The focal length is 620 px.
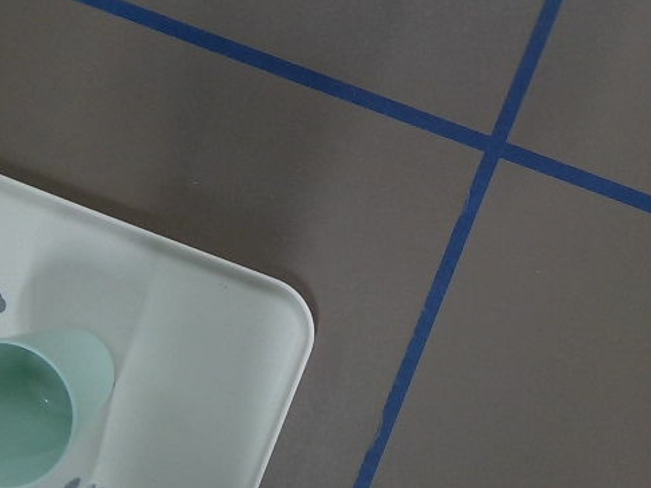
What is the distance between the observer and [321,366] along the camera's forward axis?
1.290ft

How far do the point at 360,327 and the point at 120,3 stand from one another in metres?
0.25

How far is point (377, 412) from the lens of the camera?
39.5 cm

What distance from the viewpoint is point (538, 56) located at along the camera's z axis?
0.38 metres

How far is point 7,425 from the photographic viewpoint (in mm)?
357

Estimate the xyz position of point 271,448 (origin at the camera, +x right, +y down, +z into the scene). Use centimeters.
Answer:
(-3.4, 13.1, 39.6)

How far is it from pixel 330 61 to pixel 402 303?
15.6 cm

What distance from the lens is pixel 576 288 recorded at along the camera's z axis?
1.265 ft

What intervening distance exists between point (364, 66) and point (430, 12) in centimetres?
5.1

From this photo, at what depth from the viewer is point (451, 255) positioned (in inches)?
15.20

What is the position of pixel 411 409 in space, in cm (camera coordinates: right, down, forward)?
(5.5, 10.6, 39.4)

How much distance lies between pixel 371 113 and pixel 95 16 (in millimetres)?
178

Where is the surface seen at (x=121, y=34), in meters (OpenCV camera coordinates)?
(-0.125, -0.129, 0.380)

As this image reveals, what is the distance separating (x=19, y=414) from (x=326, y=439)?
187 millimetres

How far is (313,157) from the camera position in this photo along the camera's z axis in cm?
38.3

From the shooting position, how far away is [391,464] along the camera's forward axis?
1.302 feet

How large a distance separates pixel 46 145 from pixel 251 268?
5.85 inches

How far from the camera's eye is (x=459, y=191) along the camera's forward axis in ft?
1.26
